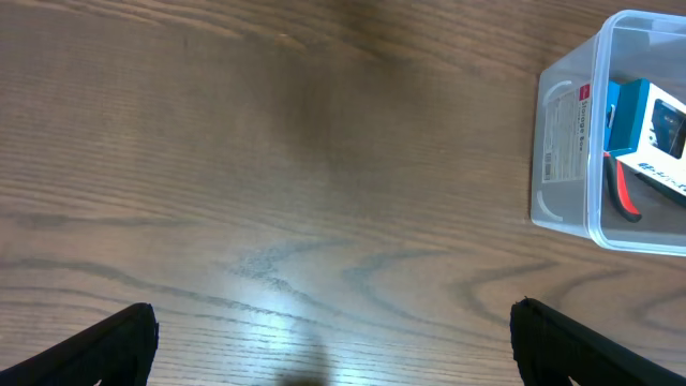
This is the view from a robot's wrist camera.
Q1. how far sideways is the blue box at <656, 124> from the tool tip
No need to be exact.
A1. Maybe 29 centimeters right.

Q2. From fingertips to the container at <564, 140>, what's the distance? No need to be exact.
A2. I estimate 30 centimeters.

Q3. From the tips of the fingers, how far forward along the approach axis is the blue box at <656, 124>? No need to be exact.
A3. I'd say 25 centimeters.

